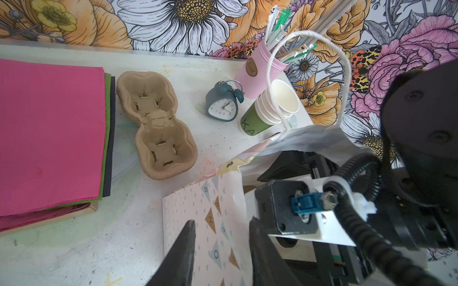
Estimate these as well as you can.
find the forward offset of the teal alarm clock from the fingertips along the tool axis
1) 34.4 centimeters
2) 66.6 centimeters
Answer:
1
